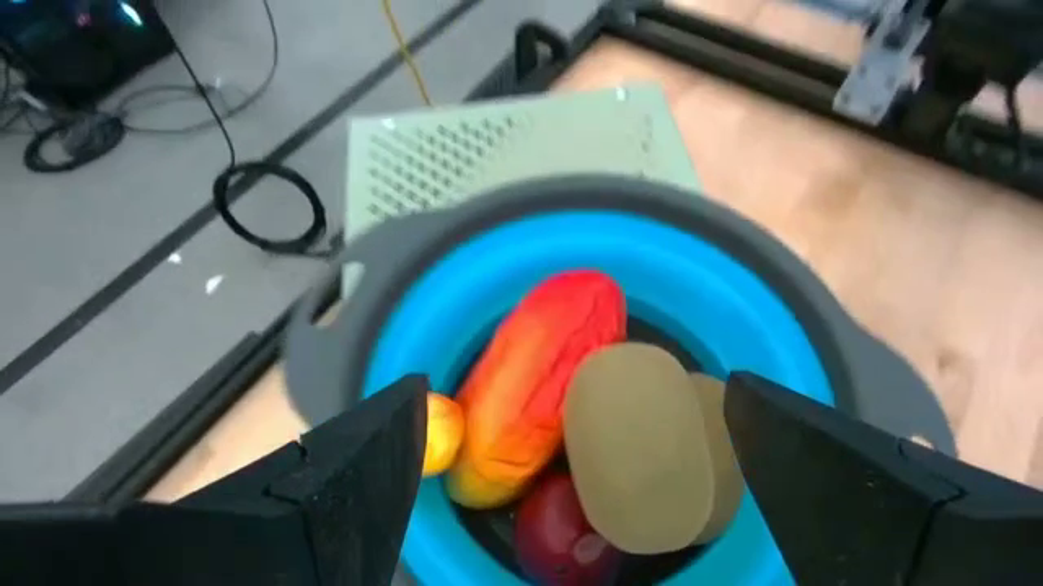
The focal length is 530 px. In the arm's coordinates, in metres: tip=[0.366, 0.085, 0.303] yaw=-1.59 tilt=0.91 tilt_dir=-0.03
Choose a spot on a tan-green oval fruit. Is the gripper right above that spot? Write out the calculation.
Tan-green oval fruit: at (646, 446)
Spot straight below the gripper: (551, 499)
Offset right in the picture ~ 0.028 m
Offset up in the picture ~ 0.006 m
Picture right, in the arm's axes = (cos(yaw), sin(yaw)) = (cos(-1.59), sin(-1.59)) = (-0.019, -1.000)
Picture up, in the arm's axes = (-sin(yaw), cos(yaw)) = (1.000, -0.019)
Move = offset right * picture right + offset up * picture up = 0.028 * (-0.019, -1.000) + 0.006 * (1.000, -0.019) = (0.005, -0.028) m
Goal = tip + move = (0.366, 0.085) + (0.005, -0.028) = (0.371, 0.057) m
Length of the move = sqrt(0.005**2 + (-0.028)**2) = 0.028 m
Lined up (within 0.02 m)? 0.028 >= 0.02, so no
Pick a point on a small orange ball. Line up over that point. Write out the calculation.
Small orange ball: at (444, 407)
Spot straight below the gripper: (551, 499)
Offset right in the picture ~ -0.042 m
Offset up in the picture ~ 0.030 m
Picture right, in the arm's axes = (cos(yaw), sin(yaw)) = (cos(-1.59), sin(-1.59)) = (-0.019, -1.000)
Picture up, in the arm's axes = (-sin(yaw), cos(yaw)) = (1.000, -0.019)
Move = offset right * picture right + offset up * picture up = -0.042 * (-0.019, -1.000) + 0.030 * (1.000, -0.019) = (0.031, 0.041) m
Goal = tip + move = (0.366, 0.085) + (0.031, 0.041) = (0.397, 0.126) m
Length of the move = sqrt(0.031**2 + 0.041**2) = 0.051 m
Lined up before the move (within 0.02 m)? 0.051 >= 0.02, so no
